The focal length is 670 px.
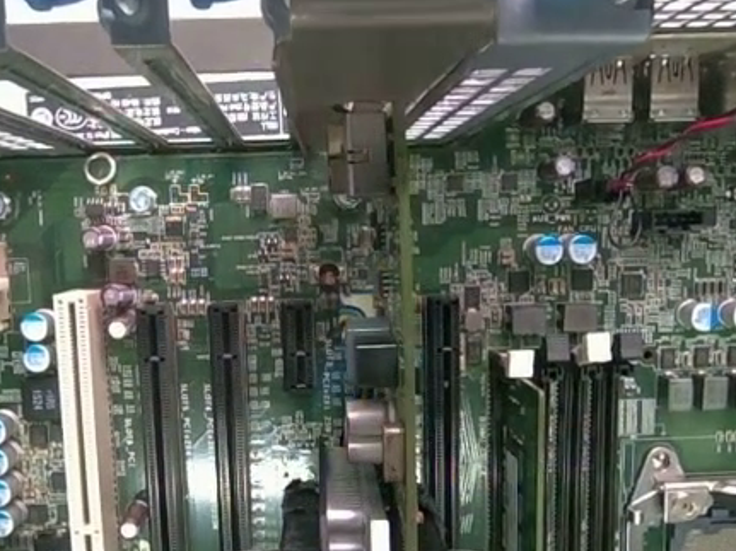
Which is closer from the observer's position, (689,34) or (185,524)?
(689,34)

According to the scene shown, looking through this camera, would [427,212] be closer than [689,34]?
No

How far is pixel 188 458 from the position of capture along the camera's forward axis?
192 millimetres

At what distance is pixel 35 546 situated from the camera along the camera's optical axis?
0.188 meters

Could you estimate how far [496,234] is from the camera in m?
0.198

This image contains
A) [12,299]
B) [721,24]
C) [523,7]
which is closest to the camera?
[523,7]

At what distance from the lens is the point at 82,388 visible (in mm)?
177

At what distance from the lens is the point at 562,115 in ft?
0.629

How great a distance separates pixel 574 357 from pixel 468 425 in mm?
37

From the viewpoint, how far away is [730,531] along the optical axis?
0.208 meters

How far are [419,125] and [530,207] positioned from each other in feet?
0.187

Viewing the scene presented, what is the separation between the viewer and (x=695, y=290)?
0.205 metres

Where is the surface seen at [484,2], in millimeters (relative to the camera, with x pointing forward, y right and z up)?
(85, 14, 34)

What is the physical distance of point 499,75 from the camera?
10.5 centimetres

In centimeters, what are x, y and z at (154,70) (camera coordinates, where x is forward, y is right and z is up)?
(9.7, -3.1, 3.0)

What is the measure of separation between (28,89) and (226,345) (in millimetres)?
96

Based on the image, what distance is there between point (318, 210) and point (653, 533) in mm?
141

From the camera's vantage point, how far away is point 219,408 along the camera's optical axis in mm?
192

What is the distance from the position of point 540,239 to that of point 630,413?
6.1 centimetres

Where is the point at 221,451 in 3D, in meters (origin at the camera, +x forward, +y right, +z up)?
(0.193, -0.043, -0.052)

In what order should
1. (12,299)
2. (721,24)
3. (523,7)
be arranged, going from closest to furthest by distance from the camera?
(523,7), (721,24), (12,299)

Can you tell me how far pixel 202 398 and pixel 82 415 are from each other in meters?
0.033

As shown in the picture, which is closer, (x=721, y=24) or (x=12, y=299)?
(x=721, y=24)
